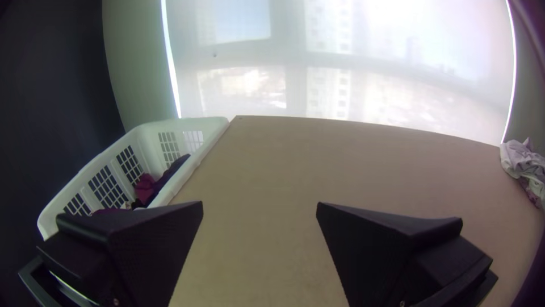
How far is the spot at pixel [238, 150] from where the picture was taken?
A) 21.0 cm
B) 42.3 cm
B)

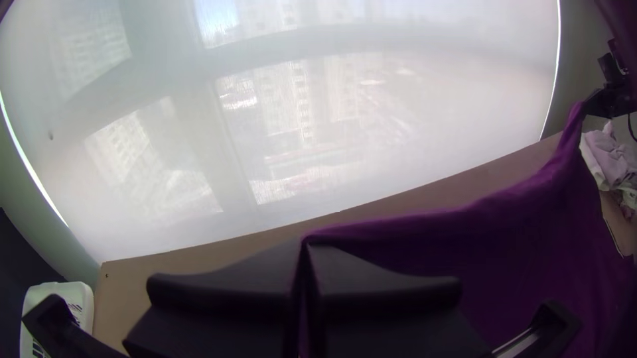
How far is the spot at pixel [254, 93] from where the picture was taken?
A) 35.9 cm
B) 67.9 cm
A)

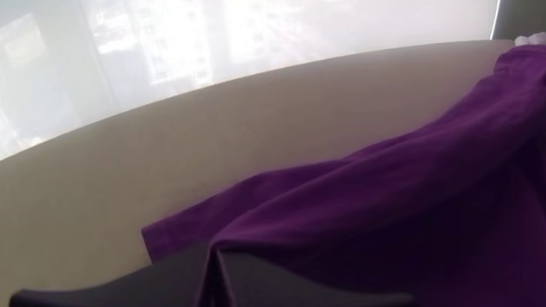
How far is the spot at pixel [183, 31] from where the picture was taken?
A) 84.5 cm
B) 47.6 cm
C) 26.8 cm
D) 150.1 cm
B)

